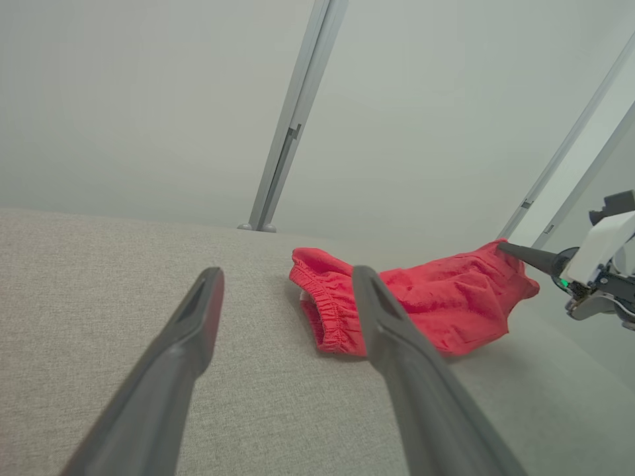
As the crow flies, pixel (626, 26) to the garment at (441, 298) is 1.180 m.
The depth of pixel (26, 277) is 0.240 m.
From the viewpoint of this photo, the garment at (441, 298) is 0.370 m away.
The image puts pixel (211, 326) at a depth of 0.087 m.
